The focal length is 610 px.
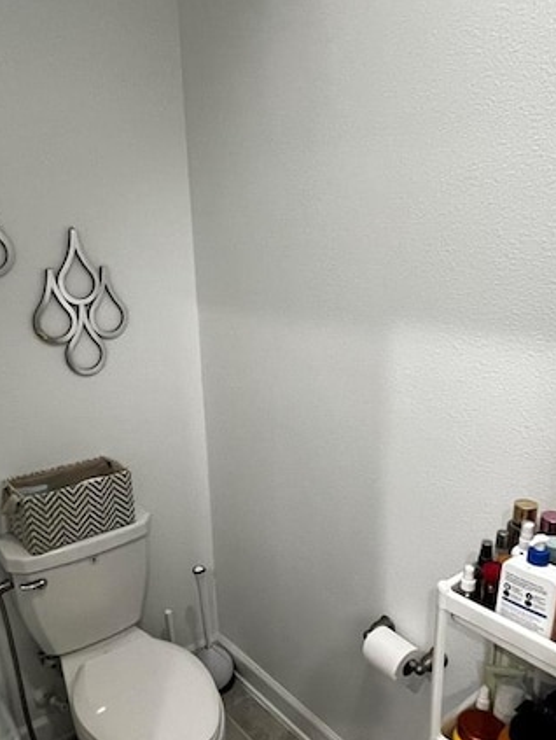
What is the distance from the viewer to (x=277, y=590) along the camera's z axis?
1.75m

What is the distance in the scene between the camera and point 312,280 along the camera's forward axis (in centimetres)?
141

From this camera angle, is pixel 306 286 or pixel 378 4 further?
pixel 306 286

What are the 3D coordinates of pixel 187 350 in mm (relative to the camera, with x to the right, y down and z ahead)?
(-275, -42, 1861)

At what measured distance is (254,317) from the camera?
1.62 metres

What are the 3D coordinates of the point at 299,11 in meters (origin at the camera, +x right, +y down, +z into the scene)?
(0.04, -0.71, 1.33)

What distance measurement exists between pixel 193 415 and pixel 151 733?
91 centimetres

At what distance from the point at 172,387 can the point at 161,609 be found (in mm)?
744

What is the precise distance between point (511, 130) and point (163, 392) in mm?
1182

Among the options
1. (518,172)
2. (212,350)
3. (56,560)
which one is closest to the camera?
(518,172)

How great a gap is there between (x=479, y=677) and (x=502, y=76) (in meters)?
1.05

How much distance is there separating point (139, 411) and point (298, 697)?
0.98 m

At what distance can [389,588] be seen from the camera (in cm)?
135

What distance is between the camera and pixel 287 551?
5.48 feet

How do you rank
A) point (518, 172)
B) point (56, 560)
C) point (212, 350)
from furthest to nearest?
point (212, 350), point (56, 560), point (518, 172)

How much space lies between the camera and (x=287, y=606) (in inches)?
67.4

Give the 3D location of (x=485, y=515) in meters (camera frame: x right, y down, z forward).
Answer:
(0.39, 0.28, 1.12)

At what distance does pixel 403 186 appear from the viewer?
117 cm

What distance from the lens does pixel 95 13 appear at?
158cm

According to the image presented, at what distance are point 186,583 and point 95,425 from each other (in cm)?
66

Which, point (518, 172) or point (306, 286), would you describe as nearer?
point (518, 172)

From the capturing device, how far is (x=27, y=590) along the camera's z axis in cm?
147

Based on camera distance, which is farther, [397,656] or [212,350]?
[212,350]
